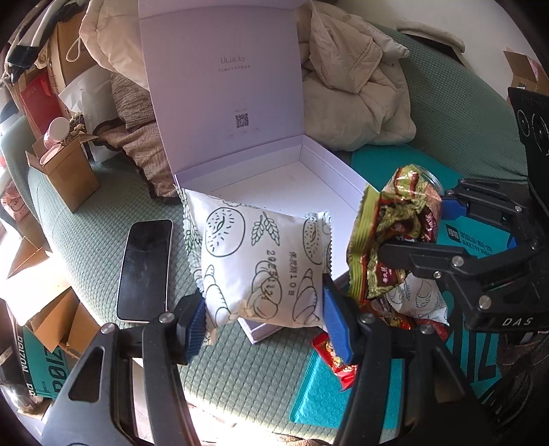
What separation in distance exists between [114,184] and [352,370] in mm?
457

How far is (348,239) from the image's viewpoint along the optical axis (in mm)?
271

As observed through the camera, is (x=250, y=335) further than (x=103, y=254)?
No

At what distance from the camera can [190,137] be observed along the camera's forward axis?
24.6cm

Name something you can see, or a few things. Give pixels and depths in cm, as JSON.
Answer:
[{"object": "teal mailer", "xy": [329, 388], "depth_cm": 15.4}, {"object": "beige jacket", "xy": [350, 86], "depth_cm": 33.3}, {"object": "black phone", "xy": [144, 271], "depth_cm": 22.1}, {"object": "open white box", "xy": [309, 178], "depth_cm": 34.4}, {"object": "white bread packet", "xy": [264, 264], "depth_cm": 9.1}]

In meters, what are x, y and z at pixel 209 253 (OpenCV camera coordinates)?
(-0.027, 0.016, 0.095)

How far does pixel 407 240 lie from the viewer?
0.318 feet

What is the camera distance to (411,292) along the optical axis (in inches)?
6.79

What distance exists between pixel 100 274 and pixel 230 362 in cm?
20.6

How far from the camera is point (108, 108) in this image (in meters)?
0.29

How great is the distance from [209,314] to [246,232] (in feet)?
0.14

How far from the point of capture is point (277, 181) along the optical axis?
13.21 inches

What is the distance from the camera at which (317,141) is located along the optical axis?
1.167ft

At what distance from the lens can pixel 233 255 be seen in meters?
0.09

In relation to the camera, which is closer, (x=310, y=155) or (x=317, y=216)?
(x=317, y=216)

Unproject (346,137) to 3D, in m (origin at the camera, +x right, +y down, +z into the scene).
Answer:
(0.153, -0.160, 0.368)

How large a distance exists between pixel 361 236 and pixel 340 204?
0.718 ft
